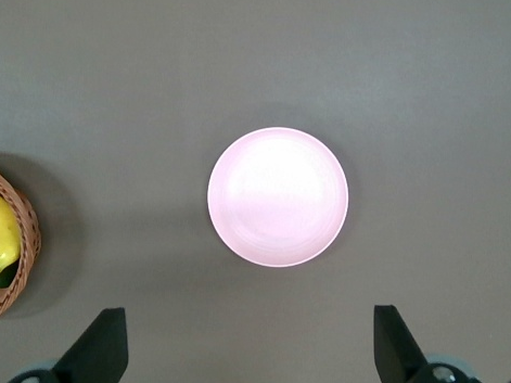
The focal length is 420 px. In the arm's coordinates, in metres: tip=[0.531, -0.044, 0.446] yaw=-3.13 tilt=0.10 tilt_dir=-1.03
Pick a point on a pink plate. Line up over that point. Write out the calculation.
Pink plate: at (277, 187)
Where the gripper would land: (283, 193)
Gap right in the picture: about -0.010 m
Gap up in the picture: about 0.009 m
Picture right, in the arm's axes = (cos(yaw), sin(yaw)) = (cos(-3.13), sin(-3.13)) = (-1.000, -0.012)
Picture up, in the arm's axes = (-sin(yaw), cos(yaw)) = (0.012, -1.000)
Move = gap right * picture right + gap up * picture up = -0.010 * (-1.000, -0.012) + 0.009 * (0.012, -1.000) = (0.010, -0.009) m
Goal = tip + move = (0.531, -0.044) + (0.010, -0.009) = (0.541, -0.053) m
Length of the move = sqrt(0.010^2 + (-0.009)^2) = 0.013 m
Lined up already (within 0.02 m)? 0.013 < 0.02, so yes
